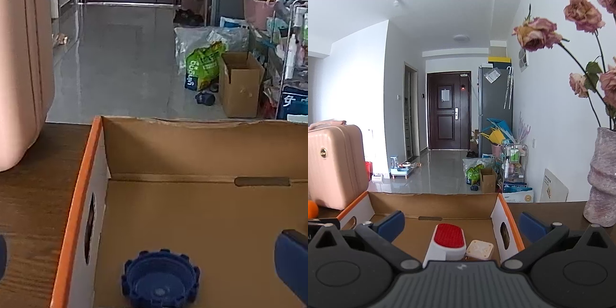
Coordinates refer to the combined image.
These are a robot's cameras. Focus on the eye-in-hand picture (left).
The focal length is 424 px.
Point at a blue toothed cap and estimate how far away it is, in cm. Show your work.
Position in the image: (161, 277)
Opposite edges: (121, 280), (199, 280)
Apparent size = 199 - 121 = 78 px
True size: about 5.4 cm
Distance = focal length * true size / apparent size = 424 * 5.4 / 78 = 29.4 cm
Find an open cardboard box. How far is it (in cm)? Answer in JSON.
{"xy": [248, 152], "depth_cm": 39.1}
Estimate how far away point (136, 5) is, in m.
4.487
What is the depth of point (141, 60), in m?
2.995
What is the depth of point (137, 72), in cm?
278.7
